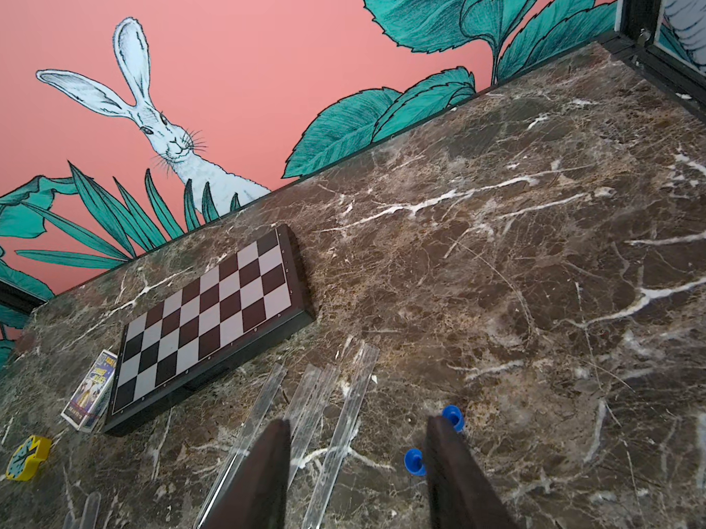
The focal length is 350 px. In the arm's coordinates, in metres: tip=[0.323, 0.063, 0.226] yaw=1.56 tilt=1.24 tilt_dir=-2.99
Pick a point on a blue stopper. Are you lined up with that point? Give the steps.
Blue stopper: at (410, 465)
Going straight down, the gripper lands at: (488, 517)
Gap right in the picture ~ -0.047 m
Gap up in the picture ~ 0.029 m
Picture right, in the arm's axes = (cos(yaw), sin(yaw)) = (cos(1.56), sin(1.56)) = (0.011, 1.000)
Picture up, in the arm's axes = (-sin(yaw), cos(yaw)) = (-1.000, 0.011)
Move = gap right * picture right + gap up * picture up = -0.047 * (0.011, 1.000) + 0.029 * (-1.000, 0.011) = (-0.030, -0.047) m
Goal = tip + move = (0.323, 0.063) + (-0.030, -0.047) = (0.293, 0.016) m
Distance to move = sqrt((-0.030)**2 + (-0.047)**2) = 0.056 m
Lined up (within 0.02 m)? 0.056 >= 0.02, so no
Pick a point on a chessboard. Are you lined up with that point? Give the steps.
Chessboard: at (242, 307)
Going straight down, the gripper lands at: (488, 517)
Gap right in the picture ~ -0.237 m
Gap up in the picture ~ 0.194 m
Picture right, in the arm's axes = (cos(yaw), sin(yaw)) = (cos(1.56), sin(1.56)) = (0.011, 1.000)
Picture up, in the arm's axes = (-sin(yaw), cos(yaw)) = (-1.000, 0.011)
Move = gap right * picture right + gap up * picture up = -0.237 * (0.011, 1.000) + 0.194 * (-1.000, 0.011) = (-0.197, -0.235) m
Goal = tip + move = (0.323, 0.063) + (-0.197, -0.235) = (0.126, -0.172) m
Distance to move = sqrt((-0.197)**2 + (-0.235)**2) = 0.307 m
Lined up (within 0.02 m)? 0.307 >= 0.02, so no
